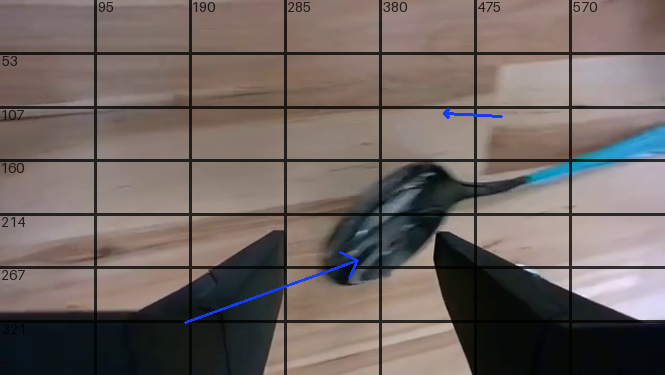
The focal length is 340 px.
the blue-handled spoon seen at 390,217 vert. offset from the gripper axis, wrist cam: Up: 7 mm
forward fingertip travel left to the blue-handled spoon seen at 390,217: 10 mm
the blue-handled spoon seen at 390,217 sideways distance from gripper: Right: 9 mm
